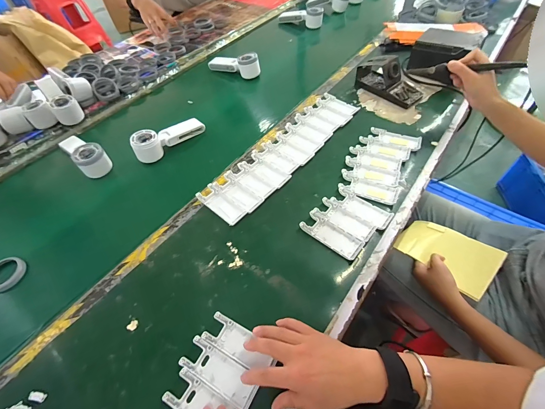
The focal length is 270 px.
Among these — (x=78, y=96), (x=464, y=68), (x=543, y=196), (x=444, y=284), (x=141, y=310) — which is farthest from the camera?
(x=543, y=196)

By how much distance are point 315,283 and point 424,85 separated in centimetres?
64.9

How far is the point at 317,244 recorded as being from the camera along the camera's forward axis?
455 millimetres

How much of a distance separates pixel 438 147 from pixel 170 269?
594 millimetres

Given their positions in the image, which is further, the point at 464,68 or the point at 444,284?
the point at 464,68

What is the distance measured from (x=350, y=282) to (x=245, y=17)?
43.40 inches

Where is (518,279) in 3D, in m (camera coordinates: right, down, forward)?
(0.452, 0.138, 0.497)

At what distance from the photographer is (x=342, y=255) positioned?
17.13 inches

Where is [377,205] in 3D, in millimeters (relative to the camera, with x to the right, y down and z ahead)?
(192, 2, 492)

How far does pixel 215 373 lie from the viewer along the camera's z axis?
35.0cm

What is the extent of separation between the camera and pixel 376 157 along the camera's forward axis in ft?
1.860

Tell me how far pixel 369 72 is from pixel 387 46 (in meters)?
0.206

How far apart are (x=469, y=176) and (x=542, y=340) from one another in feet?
4.563

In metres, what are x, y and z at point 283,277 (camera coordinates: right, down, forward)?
(0.017, 0.115, 0.427)

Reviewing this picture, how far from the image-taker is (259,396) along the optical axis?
327 mm

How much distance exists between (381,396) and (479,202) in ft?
3.852

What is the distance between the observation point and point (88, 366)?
0.362m

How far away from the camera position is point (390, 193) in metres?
0.508

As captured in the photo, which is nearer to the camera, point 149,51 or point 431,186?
point 149,51

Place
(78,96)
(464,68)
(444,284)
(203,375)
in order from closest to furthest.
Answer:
(203,375) < (444,284) < (464,68) < (78,96)

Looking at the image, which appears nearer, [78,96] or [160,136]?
[160,136]

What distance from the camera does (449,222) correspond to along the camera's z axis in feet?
2.350

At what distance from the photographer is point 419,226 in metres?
0.598
